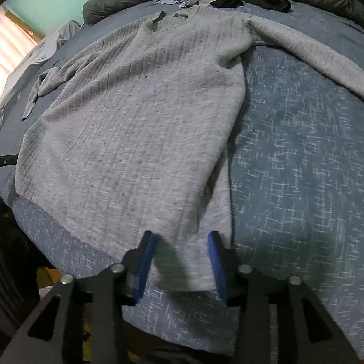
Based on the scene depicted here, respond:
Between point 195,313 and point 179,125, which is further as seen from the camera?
point 179,125

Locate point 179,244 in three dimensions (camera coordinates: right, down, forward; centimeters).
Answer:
(-0.2, 5.3, 13.7)

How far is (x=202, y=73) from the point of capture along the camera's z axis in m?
0.20

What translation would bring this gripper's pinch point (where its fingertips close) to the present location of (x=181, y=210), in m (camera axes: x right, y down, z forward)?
(-0.001, -0.021, 0.015)

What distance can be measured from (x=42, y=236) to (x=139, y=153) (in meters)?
0.22

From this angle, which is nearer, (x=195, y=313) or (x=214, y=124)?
(x=195, y=313)

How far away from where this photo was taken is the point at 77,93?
0.27 meters

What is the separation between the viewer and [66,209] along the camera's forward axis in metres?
0.19

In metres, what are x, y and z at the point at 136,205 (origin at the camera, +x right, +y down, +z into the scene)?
(-0.044, 0.023, 0.164)

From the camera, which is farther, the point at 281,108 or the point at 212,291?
the point at 281,108

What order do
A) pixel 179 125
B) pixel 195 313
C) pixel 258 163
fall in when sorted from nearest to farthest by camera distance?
pixel 195 313 < pixel 258 163 < pixel 179 125

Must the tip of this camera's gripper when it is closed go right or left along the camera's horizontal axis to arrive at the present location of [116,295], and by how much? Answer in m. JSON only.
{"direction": "left", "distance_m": 0.030}

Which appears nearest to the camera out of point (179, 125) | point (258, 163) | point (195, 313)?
point (195, 313)

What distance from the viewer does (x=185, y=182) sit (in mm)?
151

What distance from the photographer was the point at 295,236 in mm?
119

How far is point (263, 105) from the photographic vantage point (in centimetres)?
17.8

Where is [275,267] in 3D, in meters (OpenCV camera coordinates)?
(0.079, 0.071, 0.115)

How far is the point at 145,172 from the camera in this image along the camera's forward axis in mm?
175

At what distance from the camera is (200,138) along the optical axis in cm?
16.8

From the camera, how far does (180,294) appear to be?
0.13 meters

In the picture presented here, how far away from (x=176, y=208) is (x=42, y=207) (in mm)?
242

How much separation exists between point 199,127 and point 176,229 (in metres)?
0.11

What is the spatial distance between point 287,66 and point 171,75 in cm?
18.9

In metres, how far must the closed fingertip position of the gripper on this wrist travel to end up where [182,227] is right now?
0.01

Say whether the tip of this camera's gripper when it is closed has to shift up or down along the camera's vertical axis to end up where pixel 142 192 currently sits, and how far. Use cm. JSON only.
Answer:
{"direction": "up", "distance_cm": 3.4}

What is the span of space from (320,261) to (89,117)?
0.36 m

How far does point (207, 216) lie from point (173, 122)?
0.363 ft
